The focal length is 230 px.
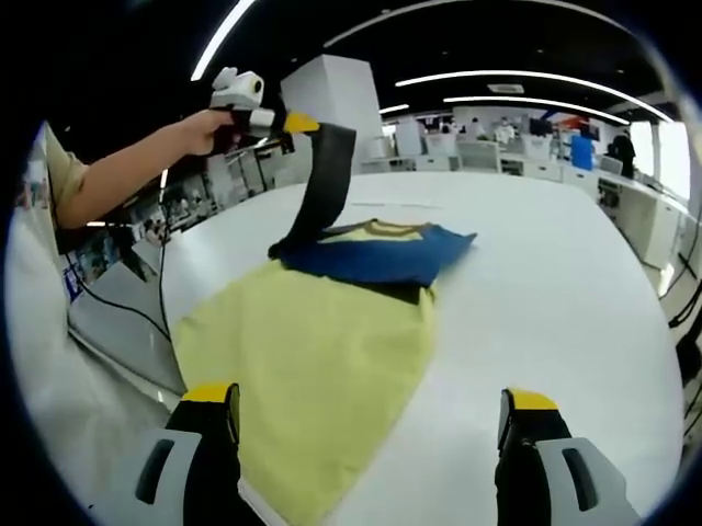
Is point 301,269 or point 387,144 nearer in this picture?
point 301,269

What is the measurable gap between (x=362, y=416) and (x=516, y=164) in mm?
2515

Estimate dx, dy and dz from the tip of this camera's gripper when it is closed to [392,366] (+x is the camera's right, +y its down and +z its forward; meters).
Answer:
(0.011, 0.011, 0.041)

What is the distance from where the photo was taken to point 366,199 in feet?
2.180

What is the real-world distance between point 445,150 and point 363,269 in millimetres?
2366

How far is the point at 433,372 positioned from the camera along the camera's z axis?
0.157 meters

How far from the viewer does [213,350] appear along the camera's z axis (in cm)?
22.3

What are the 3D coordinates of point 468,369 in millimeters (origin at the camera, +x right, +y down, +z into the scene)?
(78, 66, 150)

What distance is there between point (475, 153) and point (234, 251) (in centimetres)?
221.5

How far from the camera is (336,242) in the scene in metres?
0.381

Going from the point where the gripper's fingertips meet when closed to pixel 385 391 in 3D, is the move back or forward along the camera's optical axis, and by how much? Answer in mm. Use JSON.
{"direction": "forward", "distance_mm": 24}

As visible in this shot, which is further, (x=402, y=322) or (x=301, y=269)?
(x=301, y=269)

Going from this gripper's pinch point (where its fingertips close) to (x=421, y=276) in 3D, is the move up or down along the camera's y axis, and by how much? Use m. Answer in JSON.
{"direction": "up", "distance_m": 0.058}

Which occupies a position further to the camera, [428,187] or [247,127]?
[428,187]

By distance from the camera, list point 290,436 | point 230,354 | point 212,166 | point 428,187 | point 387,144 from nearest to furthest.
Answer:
point 290,436
point 230,354
point 428,187
point 387,144
point 212,166

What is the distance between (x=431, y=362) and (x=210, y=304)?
328mm

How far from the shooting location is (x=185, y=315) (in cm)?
30.4

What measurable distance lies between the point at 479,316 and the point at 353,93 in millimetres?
3813

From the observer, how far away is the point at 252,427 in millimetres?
138

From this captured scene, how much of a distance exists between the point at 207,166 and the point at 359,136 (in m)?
3.860

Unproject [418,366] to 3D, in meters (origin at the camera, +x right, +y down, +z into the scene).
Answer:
(0.042, 0.065, 0.163)

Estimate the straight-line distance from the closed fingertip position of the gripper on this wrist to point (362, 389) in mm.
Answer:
40

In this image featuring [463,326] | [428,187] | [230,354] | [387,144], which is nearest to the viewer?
[463,326]

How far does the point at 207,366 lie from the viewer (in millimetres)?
201

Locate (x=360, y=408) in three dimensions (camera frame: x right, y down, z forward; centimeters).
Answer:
(-0.2, 8.9, 14.4)

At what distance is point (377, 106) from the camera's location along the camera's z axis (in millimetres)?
3059

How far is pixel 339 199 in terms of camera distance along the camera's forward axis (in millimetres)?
317
